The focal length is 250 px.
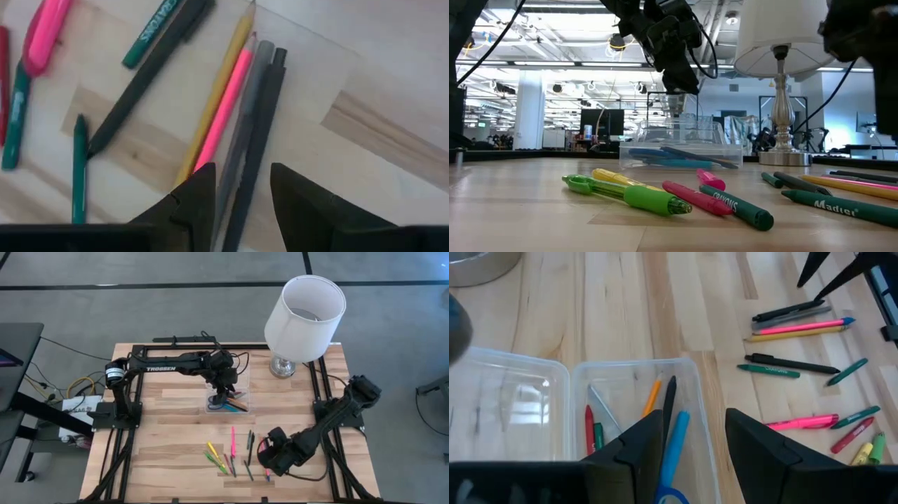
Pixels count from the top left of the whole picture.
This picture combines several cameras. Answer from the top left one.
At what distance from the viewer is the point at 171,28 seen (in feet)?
0.50

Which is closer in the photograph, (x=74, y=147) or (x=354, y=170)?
(x=354, y=170)

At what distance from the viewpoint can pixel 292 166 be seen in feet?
0.50

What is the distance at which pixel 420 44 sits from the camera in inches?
5.30

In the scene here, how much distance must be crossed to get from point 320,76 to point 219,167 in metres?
0.08

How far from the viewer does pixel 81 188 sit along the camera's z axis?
17.6cm

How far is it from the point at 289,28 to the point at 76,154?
6.36 inches

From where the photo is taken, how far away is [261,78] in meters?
0.15

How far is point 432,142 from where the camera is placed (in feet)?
0.45

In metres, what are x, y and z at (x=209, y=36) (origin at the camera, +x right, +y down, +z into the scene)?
(-0.009, -0.054, 0.154)

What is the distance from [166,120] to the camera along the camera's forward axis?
0.16 metres

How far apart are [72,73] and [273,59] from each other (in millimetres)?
137

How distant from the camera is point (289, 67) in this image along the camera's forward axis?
0.484ft

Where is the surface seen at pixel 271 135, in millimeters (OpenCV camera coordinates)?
(28, 5, 153)

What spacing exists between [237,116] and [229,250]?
8.8 centimetres

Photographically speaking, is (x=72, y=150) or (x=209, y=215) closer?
(x=209, y=215)

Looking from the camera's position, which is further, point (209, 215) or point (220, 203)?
point (220, 203)

